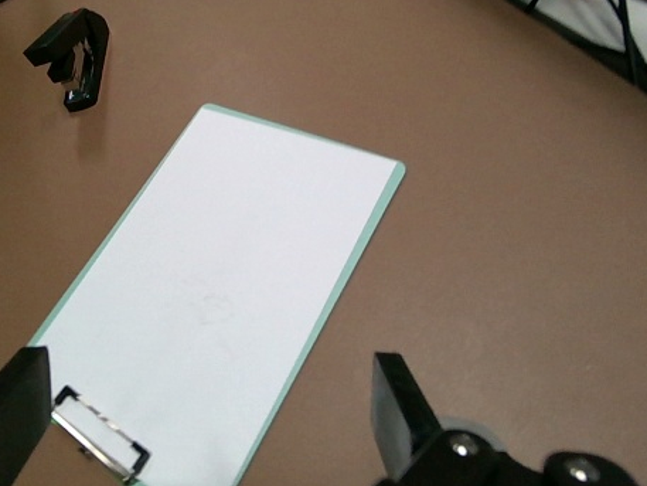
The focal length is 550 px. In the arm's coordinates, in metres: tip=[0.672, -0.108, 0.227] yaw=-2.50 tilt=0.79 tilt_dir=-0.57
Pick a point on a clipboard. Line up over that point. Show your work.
Clipboard: pixel (181, 335)
Where the gripper would land: (358, 456)
Error right in the picture ≈ -0.125 m
Error up in the picture ≈ 0.091 m
Picture right, in the arm's axes = (cos(yaw), sin(yaw)) = (cos(-2.50), sin(-2.50)) = (-0.801, -0.598)
Picture up, in the arm's axes = (-sin(yaw), cos(yaw)) = (0.598, -0.801)
Move = error right × picture right + error up × picture up = -0.125 × (-0.801, -0.598) + 0.091 × (0.598, -0.801) = (0.155, 0.002) m
New position = tip + move = (0.672, -0.108) + (0.155, 0.002) = (0.827, -0.106) m
Distance to move = √(0.155² + 0.002²) = 0.155 m
Already lined up (within 0.02 m)? 0.155 ≥ 0.02, so no
